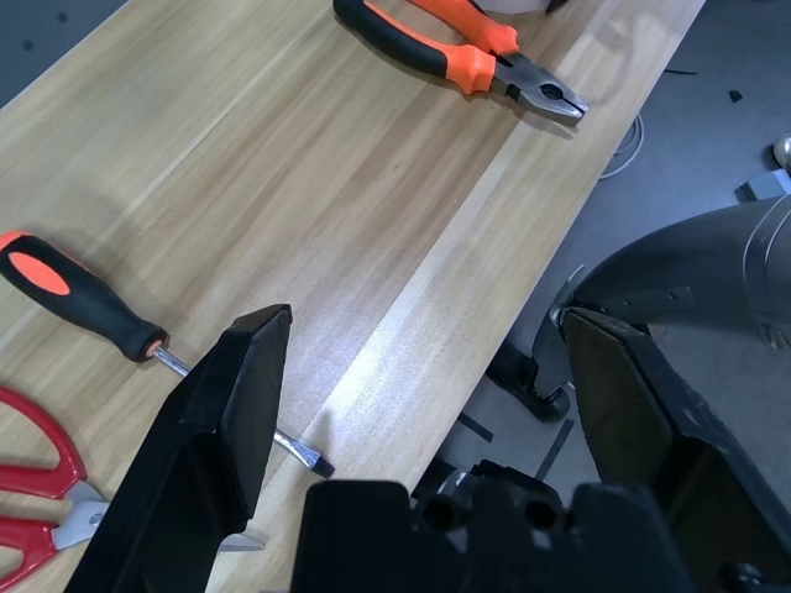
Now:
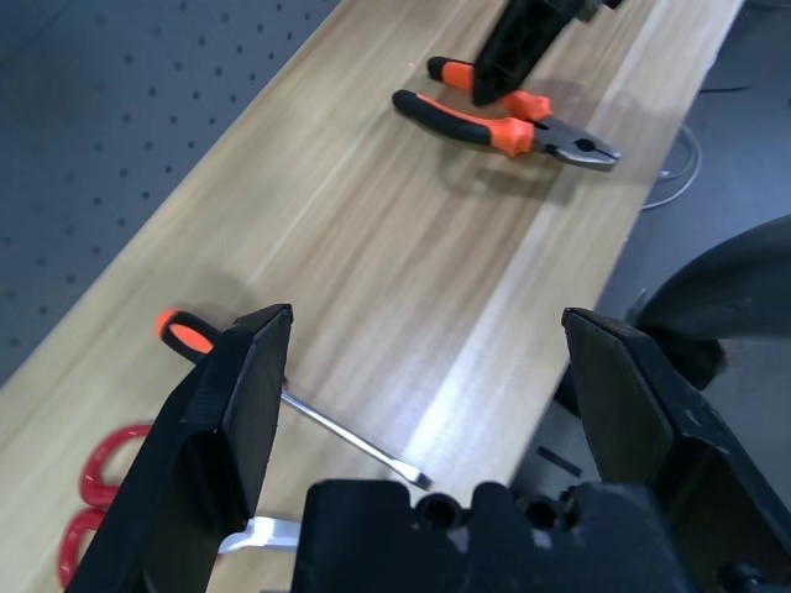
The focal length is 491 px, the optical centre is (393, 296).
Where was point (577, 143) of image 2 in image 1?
[543, 89]
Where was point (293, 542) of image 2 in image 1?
hidden
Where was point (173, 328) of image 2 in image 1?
[13, 256]
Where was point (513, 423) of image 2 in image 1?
[436, 406]
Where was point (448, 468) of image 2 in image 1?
[355, 454]
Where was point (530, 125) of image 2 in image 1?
[493, 59]
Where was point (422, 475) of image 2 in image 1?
[322, 460]
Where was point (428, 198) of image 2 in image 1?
[364, 130]
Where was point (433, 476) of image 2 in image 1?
[336, 462]
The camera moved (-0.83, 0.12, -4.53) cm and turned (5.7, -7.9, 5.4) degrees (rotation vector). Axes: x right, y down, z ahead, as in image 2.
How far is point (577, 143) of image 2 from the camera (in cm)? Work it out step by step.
Same point in image 1: (543, 89)
Lens distortion: small
Corrected for the turn = (543, 89) rotated by (-5.7, 7.9, -5.4) degrees = (595, 119)
Disparity in y = 119 − 143 = -24 px
Pixels from centre = 119 − 296 = -177 px
Depth = (focal length × move down − pixels from centre × move ahead) ÷ disparity = (491 × 0.12 − (-177) × (-4.53)) ÷ (-24) = (58.92 − 801.81) ÷ (-24) = -742.89 ÷ (-24) = 31.0 cm
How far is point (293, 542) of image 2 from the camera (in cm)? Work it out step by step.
Same point in image 1: hidden, so can't triangulate
Depth ≈ 23.6 cm
